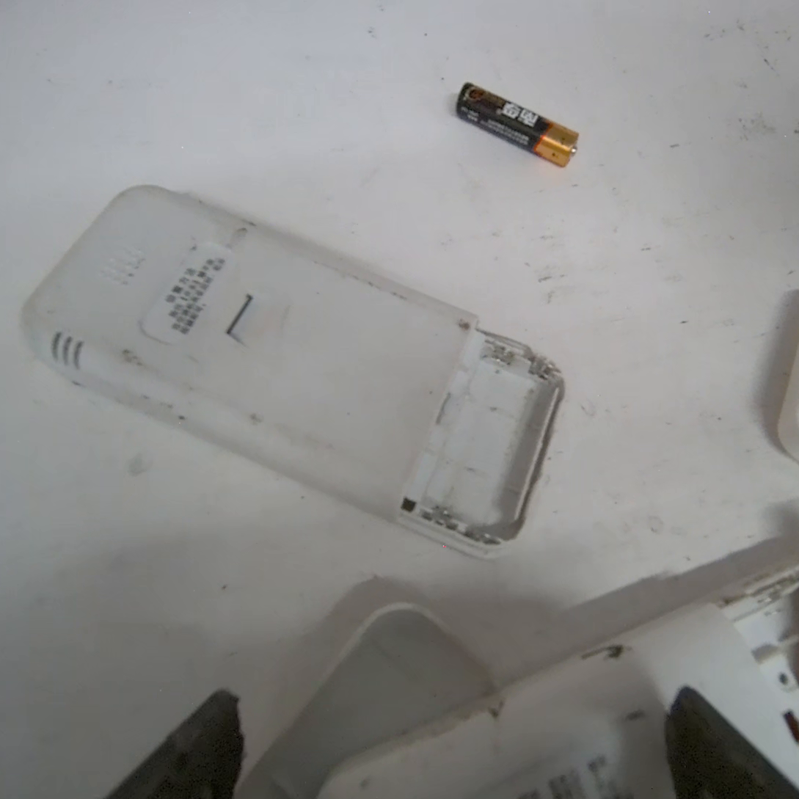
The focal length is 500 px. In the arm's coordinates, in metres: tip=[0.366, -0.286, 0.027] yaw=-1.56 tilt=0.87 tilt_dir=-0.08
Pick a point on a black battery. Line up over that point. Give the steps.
Black battery: pixel (483, 108)
Spot straight below the gripper: (439, 709)
Offset right in the image ≈ 0.016 m
Offset up in the image ≈ 0.169 m
Image right, in the arm's axes = (cos(yaw), sin(yaw)) = (cos(-1.56), sin(-1.56)) = (0.011, -1.000)
Image up, in the arm's axes = (-sin(yaw), cos(yaw)) = (1.000, 0.011)
Move = offset right · image right + offset up · image up = 0.016 · (0.011, -1.000) + 0.169 · (1.000, 0.011) = (0.169, -0.014) m
New position = tip + move = (0.366, -0.286) + (0.169, -0.014) = (0.535, -0.300) m
Length of the move = √(0.169² + (-0.014)²) = 0.170 m
Already lined up (within 0.02 m)? 0.170 ≥ 0.02, so no
